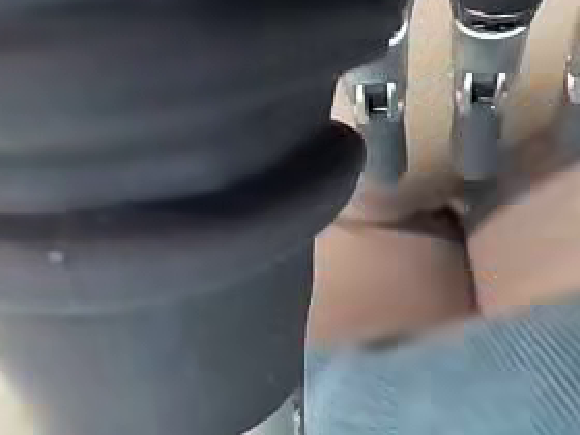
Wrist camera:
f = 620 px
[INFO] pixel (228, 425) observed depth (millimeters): 70
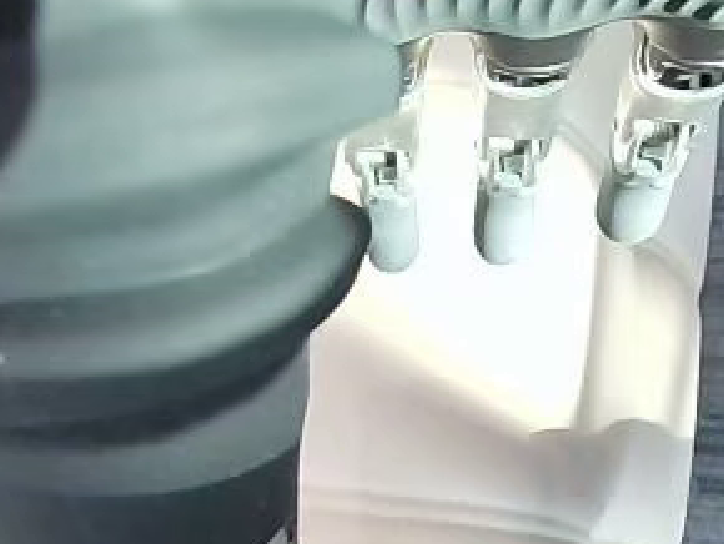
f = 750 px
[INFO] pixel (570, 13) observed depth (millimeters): 82
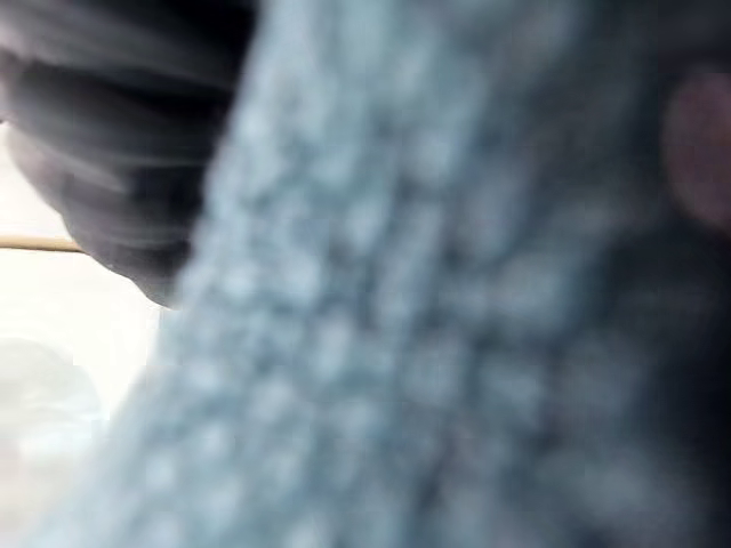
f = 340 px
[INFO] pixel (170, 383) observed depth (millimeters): 58
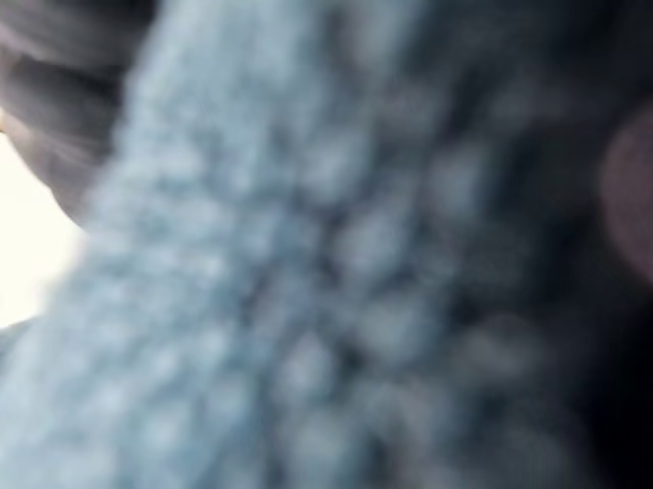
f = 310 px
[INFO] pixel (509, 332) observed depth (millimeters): 34
